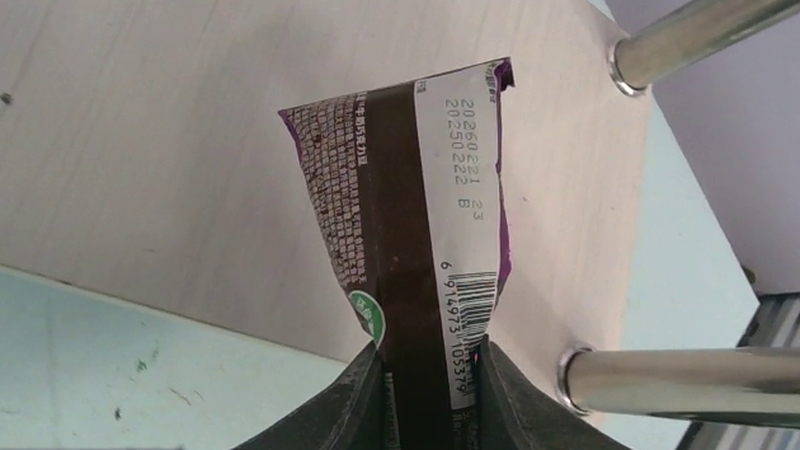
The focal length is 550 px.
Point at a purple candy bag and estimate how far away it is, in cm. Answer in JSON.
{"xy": [403, 200], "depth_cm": 12.5}
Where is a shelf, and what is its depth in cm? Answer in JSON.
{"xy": [123, 136], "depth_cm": 15.1}
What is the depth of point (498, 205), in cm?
12.7
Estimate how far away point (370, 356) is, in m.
0.125
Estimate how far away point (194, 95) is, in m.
0.163
